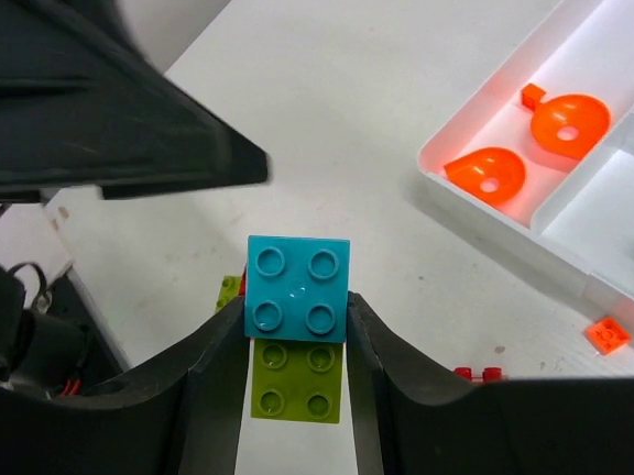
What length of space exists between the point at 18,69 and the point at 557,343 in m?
0.283

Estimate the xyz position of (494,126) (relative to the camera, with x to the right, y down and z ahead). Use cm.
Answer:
(13.6, -8.4, 33.4)

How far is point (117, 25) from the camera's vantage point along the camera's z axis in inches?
4.54

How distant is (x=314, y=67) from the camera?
45.6cm

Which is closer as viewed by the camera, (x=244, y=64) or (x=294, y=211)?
(x=294, y=211)

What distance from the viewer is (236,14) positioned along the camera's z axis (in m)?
0.570

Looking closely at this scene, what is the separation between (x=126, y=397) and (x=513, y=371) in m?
0.250

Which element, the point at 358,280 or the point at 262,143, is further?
the point at 262,143

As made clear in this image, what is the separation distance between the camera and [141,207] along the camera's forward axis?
0.477 meters

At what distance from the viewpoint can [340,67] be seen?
17.31 inches

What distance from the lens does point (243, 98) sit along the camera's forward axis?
0.484m

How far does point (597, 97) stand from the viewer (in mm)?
311

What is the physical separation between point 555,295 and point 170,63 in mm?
603

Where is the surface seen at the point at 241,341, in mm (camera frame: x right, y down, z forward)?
(-21, 30, 123)

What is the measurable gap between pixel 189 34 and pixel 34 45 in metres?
0.618

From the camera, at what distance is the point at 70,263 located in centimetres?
48.4

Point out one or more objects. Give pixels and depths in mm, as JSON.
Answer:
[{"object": "teal brick", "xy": [297, 287], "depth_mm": 130}, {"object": "lime green brick", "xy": [296, 379], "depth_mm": 134}]

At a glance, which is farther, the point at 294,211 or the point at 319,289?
the point at 294,211
